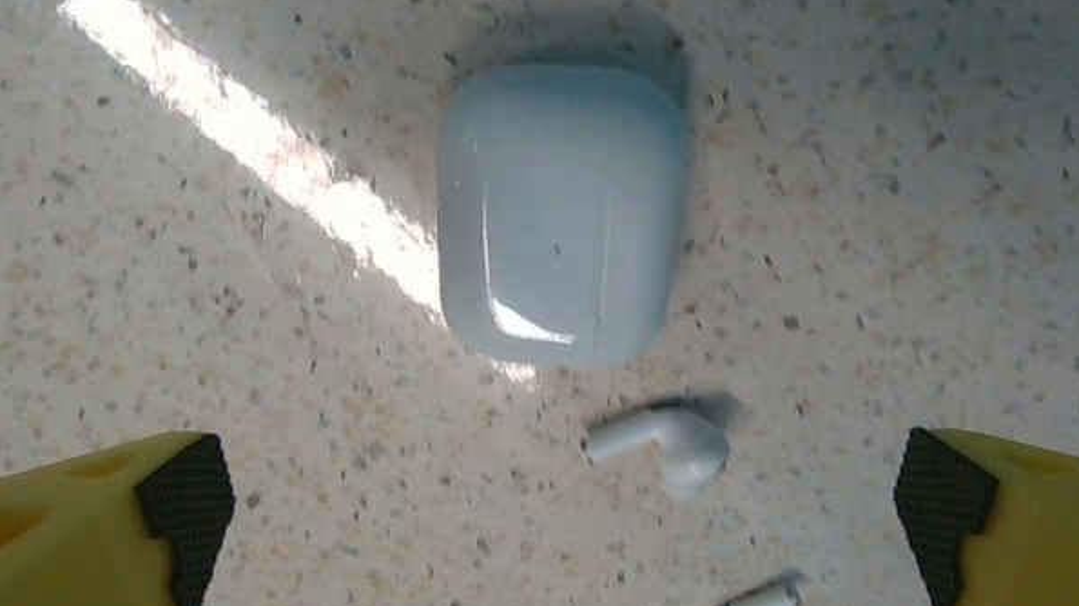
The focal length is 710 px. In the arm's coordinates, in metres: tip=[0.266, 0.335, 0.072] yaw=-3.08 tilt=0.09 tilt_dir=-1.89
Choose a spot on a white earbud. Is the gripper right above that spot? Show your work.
White earbud: pixel (668, 441)
Where the gripper would land: (554, 312)
Offset right in the image: about 0.025 m
Offset up in the image: about -0.042 m
Image right, in the arm's axes = (cos(yaw), sin(yaw)) = (cos(-3.08), sin(-3.08)) = (-0.998, -0.062)
Image up, in the arm's axes = (-sin(yaw), cos(yaw)) = (0.062, -0.998)
Move = offset right * image right + offset up * image up = 0.025 * (-0.998, -0.062) + (-0.042) * (0.062, -0.998) = (-0.028, 0.040) m
Target = tip + move = (0.266, 0.335) + (-0.028, 0.040) = (0.238, 0.375) m
Length of the move = sqrt((-0.028)^2 + 0.040^2) = 0.049 m
Lined up (within 0.02 m)? 0.049 >= 0.02, so no
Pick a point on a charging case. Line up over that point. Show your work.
Charging case: pixel (559, 216)
Where the gripper would land: (554, 312)
Offset right in the image: about 0.001 m
Offset up in the image: about 0.019 m
Image right, in the arm's axes = (cos(yaw), sin(yaw)) = (cos(-3.08), sin(-3.08)) = (-0.998, -0.062)
Image up, in the arm's axes = (-sin(yaw), cos(yaw)) = (0.062, -0.998)
Move = offset right * image right + offset up * image up = 0.001 * (-0.998, -0.062) + 0.019 * (0.062, -0.998) = (0.000, -0.019) m
Target = tip + move = (0.266, 0.335) + (0.000, -0.019) = (0.266, 0.316) m
Length of the move = sqrt(0.000^2 + (-0.019)^2) = 0.019 m
Lined up before moving (within 0.02 m)? 0.019 < 0.02, so yes
